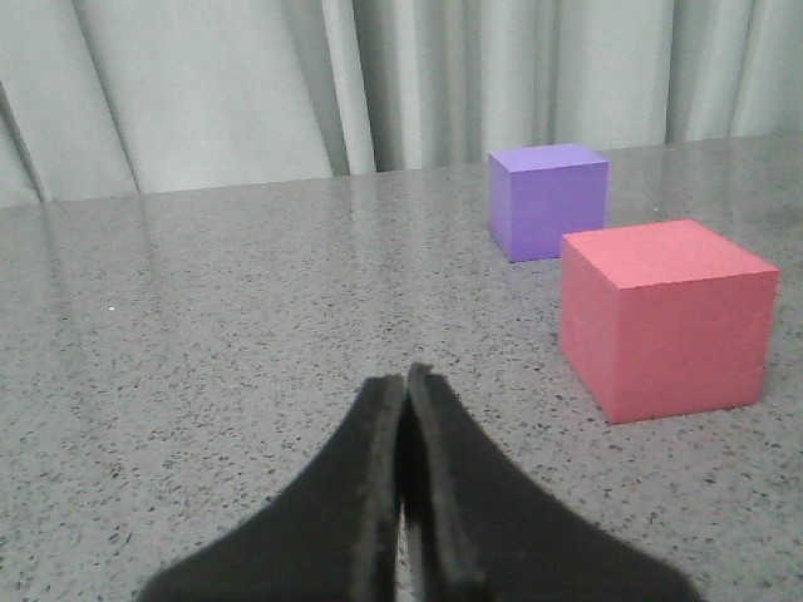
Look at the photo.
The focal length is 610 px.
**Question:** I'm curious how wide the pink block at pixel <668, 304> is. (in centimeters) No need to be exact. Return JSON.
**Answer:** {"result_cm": 9}

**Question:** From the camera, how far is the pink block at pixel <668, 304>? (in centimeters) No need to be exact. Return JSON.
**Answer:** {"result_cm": 22}

